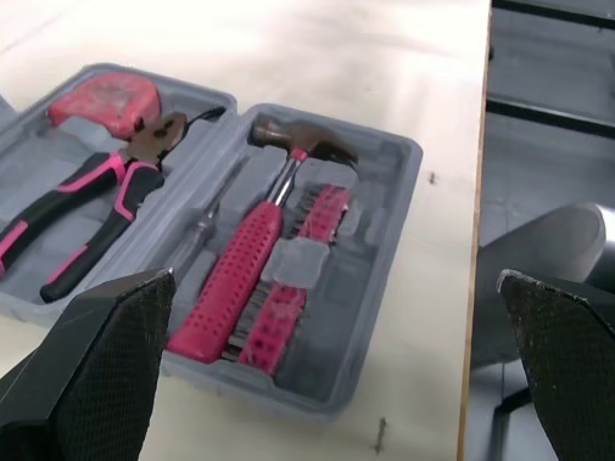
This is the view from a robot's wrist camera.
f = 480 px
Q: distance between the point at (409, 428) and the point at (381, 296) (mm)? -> 61 millimeters
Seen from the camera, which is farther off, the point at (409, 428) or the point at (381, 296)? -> the point at (381, 296)
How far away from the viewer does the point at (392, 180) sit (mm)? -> 293 millimeters
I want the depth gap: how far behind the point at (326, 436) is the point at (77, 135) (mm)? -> 105 millimeters
